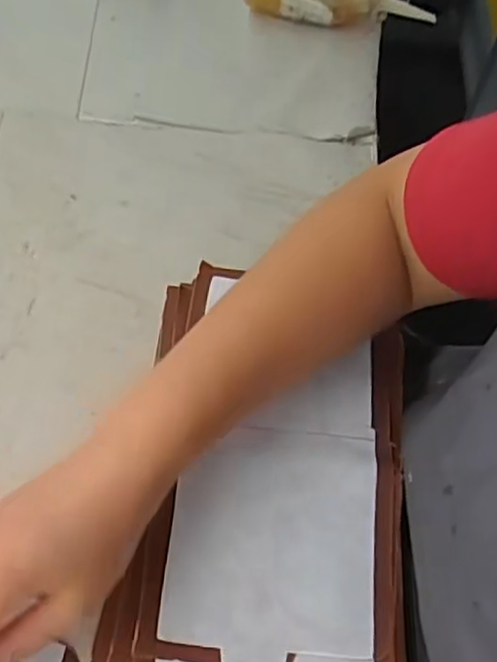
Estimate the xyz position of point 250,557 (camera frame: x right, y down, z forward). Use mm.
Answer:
(1, 118, 341)

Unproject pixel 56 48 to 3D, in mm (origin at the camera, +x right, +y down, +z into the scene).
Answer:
(-163, -239, 582)

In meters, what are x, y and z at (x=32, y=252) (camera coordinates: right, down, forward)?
(-0.150, -0.054, 0.466)

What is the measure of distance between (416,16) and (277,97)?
0.142 meters

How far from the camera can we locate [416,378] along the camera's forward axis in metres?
0.562

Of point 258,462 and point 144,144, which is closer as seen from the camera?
point 258,462

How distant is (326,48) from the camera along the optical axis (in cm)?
58.1

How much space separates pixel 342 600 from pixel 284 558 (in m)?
0.036

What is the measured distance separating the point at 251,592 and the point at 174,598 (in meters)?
0.039

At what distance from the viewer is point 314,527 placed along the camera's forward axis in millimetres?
349

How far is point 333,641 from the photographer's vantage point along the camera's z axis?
1.046ft

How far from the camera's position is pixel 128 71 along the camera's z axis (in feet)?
1.862

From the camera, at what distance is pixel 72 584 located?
0.276m

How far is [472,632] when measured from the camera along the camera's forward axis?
0.782ft

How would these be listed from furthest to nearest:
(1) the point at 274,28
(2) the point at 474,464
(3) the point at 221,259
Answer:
1. (1) the point at 274,28
2. (3) the point at 221,259
3. (2) the point at 474,464

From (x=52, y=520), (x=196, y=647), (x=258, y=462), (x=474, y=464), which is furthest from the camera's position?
(x=258, y=462)

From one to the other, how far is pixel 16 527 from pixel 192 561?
3.86 inches

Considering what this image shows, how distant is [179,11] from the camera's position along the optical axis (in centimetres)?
59.7

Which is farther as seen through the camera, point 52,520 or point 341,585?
point 341,585

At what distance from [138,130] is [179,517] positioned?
1.055 feet

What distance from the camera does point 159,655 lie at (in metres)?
0.313

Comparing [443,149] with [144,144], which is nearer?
[443,149]

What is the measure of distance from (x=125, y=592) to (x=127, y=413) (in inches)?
3.68
